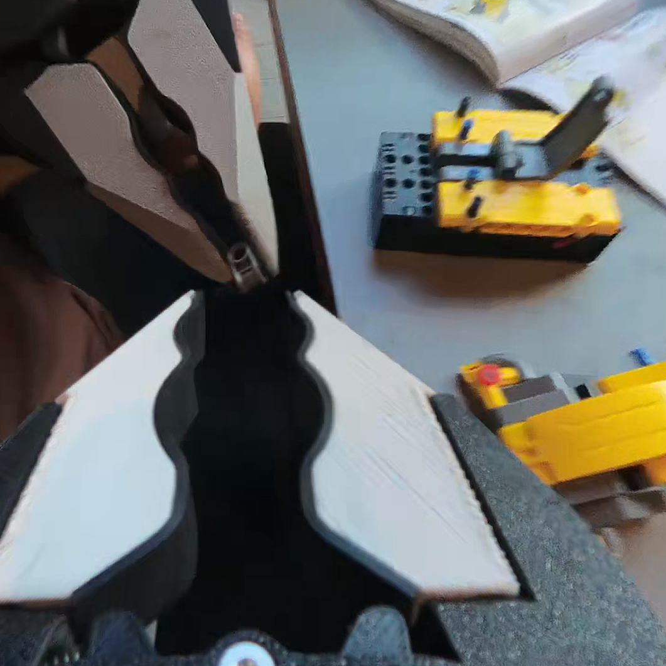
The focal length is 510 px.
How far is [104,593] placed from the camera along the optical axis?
58mm

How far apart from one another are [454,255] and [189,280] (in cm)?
18.5

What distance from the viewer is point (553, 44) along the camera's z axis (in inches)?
13.44

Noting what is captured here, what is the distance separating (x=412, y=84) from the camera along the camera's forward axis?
0.33 meters

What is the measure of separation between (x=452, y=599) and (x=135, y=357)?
2.85 inches

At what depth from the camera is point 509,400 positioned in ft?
0.70

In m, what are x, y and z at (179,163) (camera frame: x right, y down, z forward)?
(-0.069, -0.073, 0.214)

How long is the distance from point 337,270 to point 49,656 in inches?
8.36

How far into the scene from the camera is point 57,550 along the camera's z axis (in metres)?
0.06

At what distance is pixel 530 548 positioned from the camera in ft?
0.24

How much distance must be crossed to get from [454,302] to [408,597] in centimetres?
19.5

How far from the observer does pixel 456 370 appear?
23.1 cm

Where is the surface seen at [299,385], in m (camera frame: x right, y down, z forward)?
(-0.008, 0.011, 0.107)

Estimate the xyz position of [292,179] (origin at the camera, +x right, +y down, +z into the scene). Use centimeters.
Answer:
(-4.1, -13.6, 45.5)

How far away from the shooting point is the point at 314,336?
0.12 m

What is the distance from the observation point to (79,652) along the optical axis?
2.25 inches
